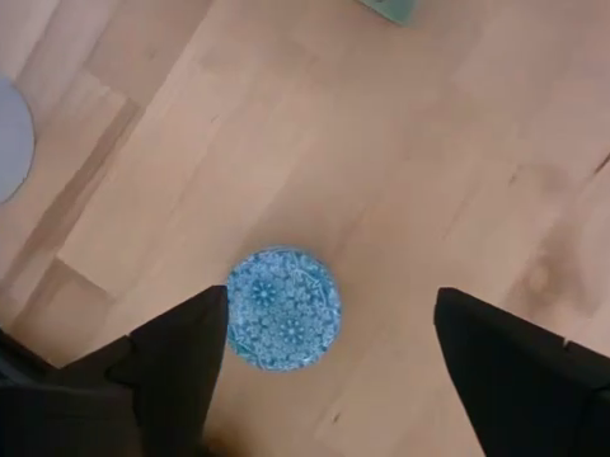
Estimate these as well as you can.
Expressed in the hand's own frame, the displacement to the blue puck at x=285, y=309 is 1.4 centimetres left, 5.1 centimetres down and 8.5 centimetres forward.
